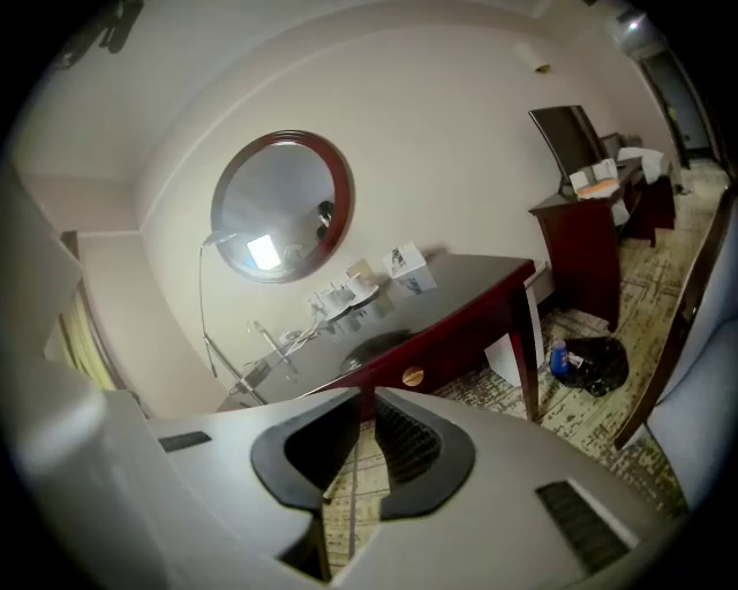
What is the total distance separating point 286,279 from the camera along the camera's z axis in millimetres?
825

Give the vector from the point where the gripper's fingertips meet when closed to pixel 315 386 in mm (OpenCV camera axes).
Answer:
(-97, 118, 216)

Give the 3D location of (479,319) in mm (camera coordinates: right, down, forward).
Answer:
(197, 32, 274)

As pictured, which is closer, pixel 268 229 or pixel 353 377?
pixel 353 377

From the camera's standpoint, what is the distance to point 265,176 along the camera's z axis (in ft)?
2.278

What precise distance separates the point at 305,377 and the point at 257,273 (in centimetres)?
68.8

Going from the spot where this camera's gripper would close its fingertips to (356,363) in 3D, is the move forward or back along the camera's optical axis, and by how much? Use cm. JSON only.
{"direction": "forward", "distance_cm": 21.8}

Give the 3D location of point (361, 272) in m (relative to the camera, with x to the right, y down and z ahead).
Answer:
(-0.027, -0.138, 0.811)

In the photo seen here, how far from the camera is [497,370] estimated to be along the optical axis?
78.2 centimetres

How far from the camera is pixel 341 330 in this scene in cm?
56.4

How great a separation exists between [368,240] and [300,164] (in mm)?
512

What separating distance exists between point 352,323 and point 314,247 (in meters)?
0.444

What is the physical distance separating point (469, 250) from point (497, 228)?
200 mm

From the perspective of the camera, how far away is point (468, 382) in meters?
0.886

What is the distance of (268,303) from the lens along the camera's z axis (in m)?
0.867

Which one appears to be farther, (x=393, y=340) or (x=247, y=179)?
(x=247, y=179)

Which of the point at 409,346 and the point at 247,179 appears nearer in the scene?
the point at 409,346

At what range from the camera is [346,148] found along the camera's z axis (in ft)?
2.154

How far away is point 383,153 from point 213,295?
1.216 metres

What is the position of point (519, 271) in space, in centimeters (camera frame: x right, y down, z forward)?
(27.4, -5.5, 25.2)

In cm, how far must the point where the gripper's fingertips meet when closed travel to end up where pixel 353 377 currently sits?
21.3

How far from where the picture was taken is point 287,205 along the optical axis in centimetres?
73.5

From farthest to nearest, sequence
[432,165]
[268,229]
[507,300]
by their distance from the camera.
[268,229], [432,165], [507,300]

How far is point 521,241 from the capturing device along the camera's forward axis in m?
0.722

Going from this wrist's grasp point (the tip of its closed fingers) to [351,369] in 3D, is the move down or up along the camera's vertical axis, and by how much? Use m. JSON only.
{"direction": "down", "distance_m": 0.074}

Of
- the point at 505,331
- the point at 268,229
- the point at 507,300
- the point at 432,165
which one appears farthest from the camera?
the point at 268,229

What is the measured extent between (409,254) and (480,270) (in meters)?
0.354
